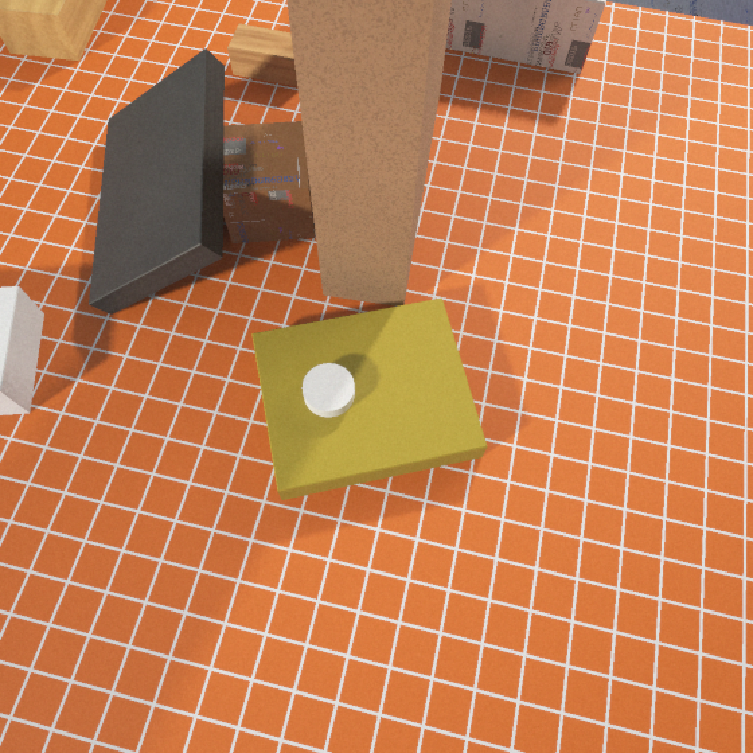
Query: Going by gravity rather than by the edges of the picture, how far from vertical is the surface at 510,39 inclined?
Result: 0°.
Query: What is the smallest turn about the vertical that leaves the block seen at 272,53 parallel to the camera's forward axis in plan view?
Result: 78°.
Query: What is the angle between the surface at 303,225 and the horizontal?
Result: 90°.
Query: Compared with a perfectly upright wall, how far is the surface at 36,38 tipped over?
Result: 0°.
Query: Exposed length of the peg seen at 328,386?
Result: 0.8 centimetres.
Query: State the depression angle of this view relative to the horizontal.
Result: 66°.
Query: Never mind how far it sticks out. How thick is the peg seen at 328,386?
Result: 2.3 centimetres.
